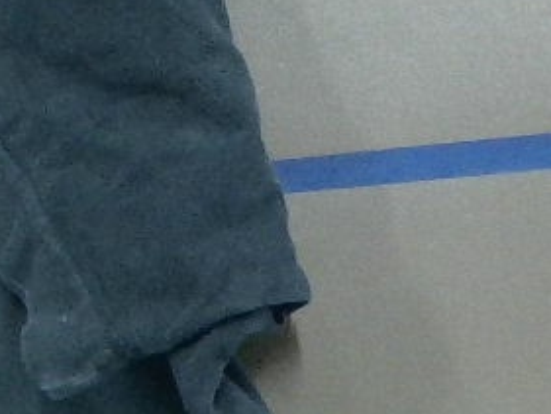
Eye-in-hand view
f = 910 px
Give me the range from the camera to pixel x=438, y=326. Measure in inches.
roughly 10.1 inches

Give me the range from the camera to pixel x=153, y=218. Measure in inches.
roughly 9.2 inches

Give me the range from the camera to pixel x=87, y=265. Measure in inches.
roughly 9.2 inches

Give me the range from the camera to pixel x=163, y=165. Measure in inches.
roughly 9.3 inches

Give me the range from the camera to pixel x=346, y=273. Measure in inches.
roughly 10.2 inches

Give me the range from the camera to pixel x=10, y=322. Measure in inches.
roughly 10.2 inches

